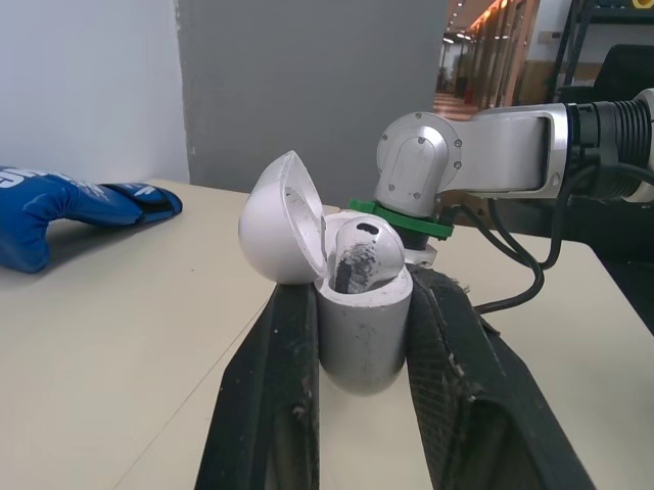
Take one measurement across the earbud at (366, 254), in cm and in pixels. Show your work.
Real span ≈ 1.5 cm
Opposite edges: (335, 254), (404, 254)
Span in the image = 404 - 335 = 69 px
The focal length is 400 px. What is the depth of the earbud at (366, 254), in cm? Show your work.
Depth = focal length × real span / span in the image = 400 × 1.5 / 69 = 8.7 cm
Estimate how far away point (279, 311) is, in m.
0.073
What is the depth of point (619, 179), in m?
0.239
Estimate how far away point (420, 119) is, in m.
0.259
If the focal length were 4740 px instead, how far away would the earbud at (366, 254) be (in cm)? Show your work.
Depth = focal length × real span / span in the image = 4740 × 1.5 / 69 = 103.0 cm
